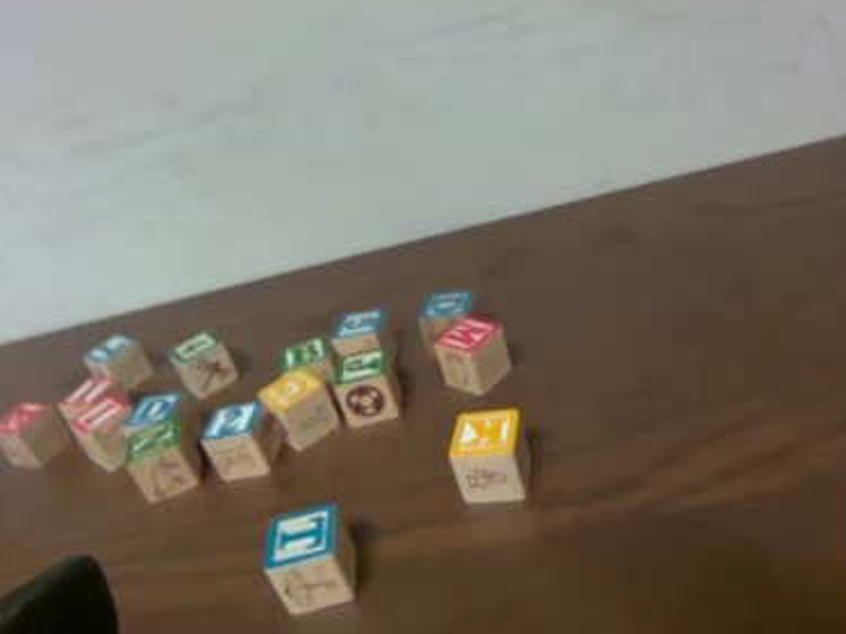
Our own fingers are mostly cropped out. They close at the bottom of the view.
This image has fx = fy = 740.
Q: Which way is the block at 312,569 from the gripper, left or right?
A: left
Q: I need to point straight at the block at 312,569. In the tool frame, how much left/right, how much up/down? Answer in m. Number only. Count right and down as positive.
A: [-0.063, 0.142]
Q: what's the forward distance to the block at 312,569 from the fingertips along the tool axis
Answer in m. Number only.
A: 0.163
